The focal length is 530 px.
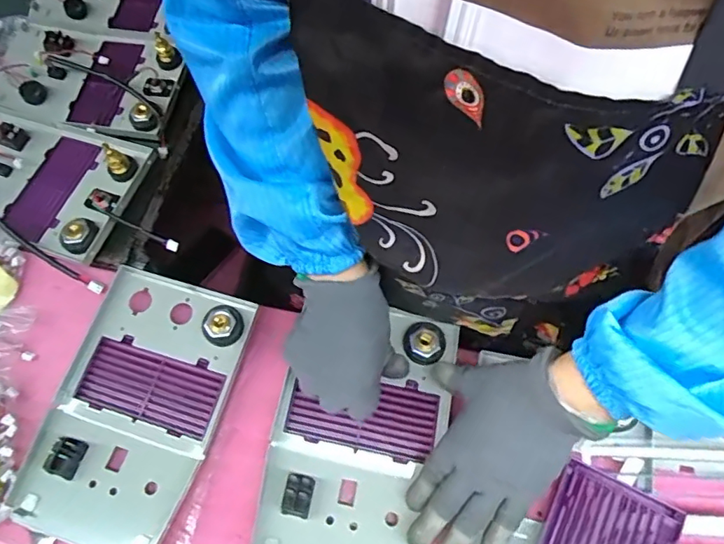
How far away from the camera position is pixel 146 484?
18.52 inches

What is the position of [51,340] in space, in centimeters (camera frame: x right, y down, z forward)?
(-31.6, 6.9, 53.0)

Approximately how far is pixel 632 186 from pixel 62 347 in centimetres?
53.6

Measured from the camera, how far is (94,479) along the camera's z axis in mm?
470

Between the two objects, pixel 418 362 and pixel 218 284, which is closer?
pixel 418 362

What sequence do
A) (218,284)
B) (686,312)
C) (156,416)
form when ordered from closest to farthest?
(686,312)
(156,416)
(218,284)

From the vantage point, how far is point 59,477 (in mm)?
466

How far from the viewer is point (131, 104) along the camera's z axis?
641 mm

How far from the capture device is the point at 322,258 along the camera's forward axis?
0.40 meters

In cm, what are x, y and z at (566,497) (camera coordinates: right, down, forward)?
(17.1, 18.8, 46.7)

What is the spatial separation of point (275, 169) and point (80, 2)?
0.55 m

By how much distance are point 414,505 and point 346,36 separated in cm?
36.8

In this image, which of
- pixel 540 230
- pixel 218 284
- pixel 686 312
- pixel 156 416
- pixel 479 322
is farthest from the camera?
pixel 218 284

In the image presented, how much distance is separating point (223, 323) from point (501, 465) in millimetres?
274

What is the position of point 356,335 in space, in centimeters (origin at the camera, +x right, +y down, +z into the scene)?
(-0.5, 4.9, 41.8)

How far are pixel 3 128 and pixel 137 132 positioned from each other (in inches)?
5.80

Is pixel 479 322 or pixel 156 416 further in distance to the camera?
pixel 156 416

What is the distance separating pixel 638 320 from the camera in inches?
13.26

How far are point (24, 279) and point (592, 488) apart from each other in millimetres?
590

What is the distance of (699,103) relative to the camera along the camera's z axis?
203 millimetres

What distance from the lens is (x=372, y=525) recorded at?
458mm

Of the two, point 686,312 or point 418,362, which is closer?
point 686,312

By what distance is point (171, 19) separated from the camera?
33.1cm
